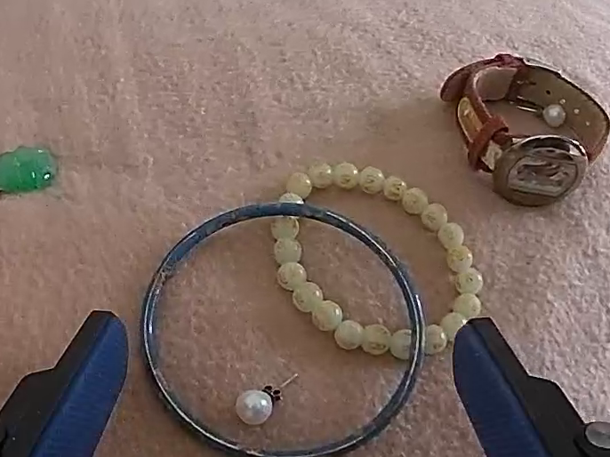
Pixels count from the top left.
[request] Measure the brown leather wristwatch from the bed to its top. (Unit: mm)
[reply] 22mm
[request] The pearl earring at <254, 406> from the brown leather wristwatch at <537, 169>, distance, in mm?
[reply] 115mm
